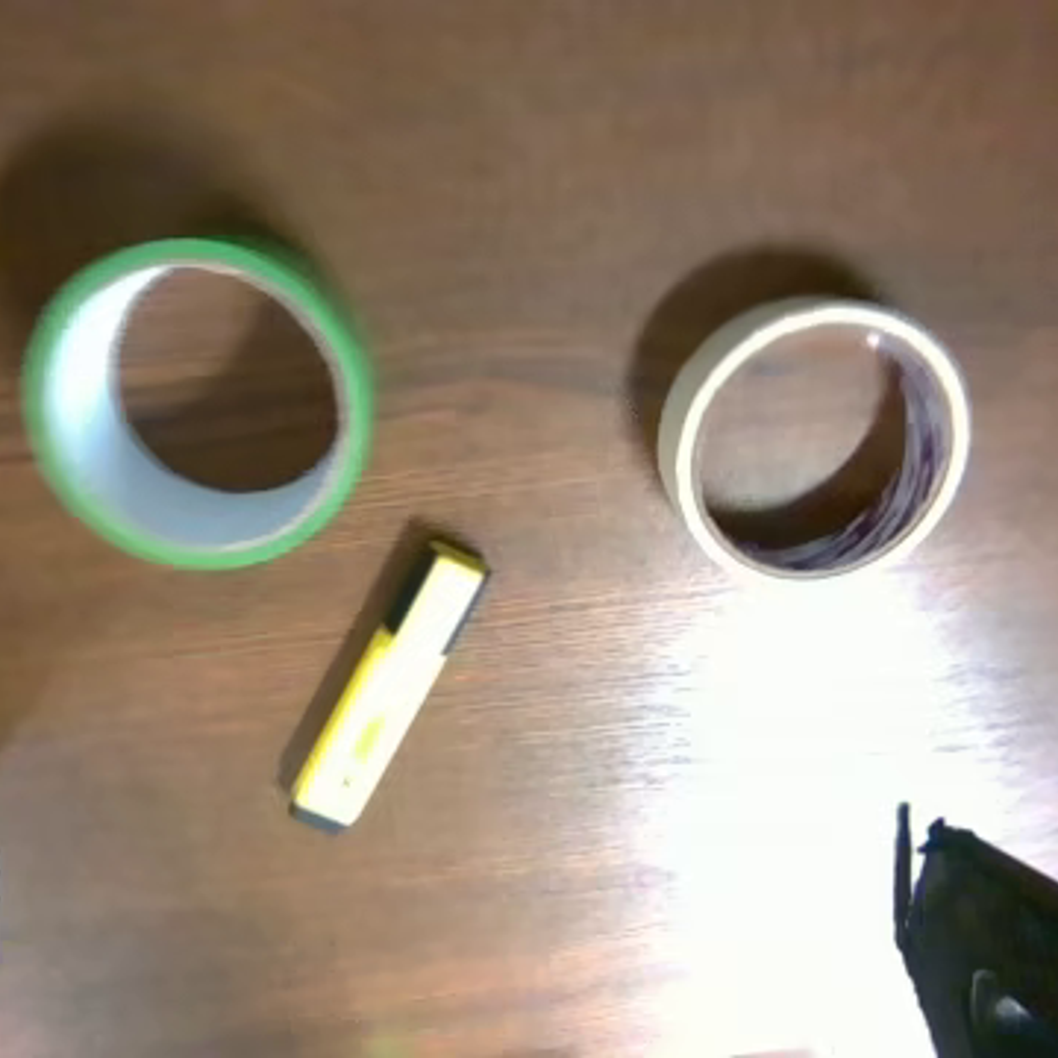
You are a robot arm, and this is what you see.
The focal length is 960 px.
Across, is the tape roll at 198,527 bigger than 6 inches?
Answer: No.
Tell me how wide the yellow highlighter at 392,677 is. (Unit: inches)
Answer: 1.0
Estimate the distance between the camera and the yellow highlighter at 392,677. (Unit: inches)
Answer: 12.7
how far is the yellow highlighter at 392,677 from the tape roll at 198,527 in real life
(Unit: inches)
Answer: 3.4
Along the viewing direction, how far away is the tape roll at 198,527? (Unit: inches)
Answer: 11.0
